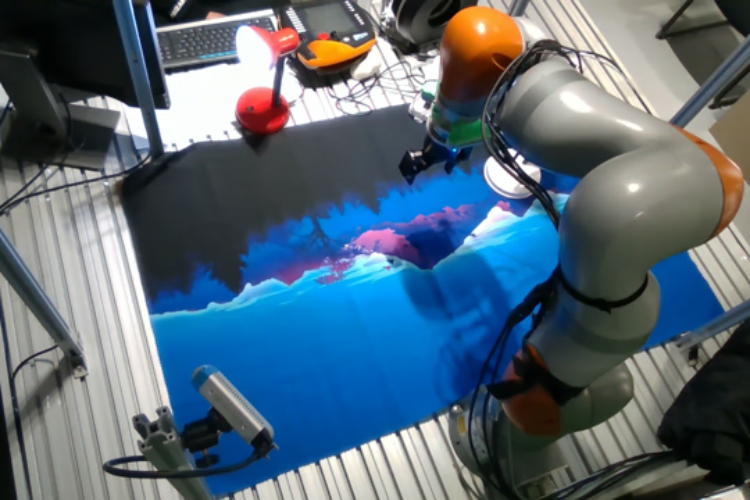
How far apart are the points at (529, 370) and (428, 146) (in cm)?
48.3
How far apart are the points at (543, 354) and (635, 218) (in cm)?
29.7
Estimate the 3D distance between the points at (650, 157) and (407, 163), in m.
0.568
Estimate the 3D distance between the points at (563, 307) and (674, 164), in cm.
24.8
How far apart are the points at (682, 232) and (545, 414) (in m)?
0.361
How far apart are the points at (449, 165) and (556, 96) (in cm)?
50.2
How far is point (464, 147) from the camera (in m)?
1.273
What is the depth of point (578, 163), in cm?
84.1
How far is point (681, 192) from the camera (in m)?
0.698
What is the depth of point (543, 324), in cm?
93.2
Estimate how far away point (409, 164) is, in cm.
124.5
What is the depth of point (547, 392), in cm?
92.2
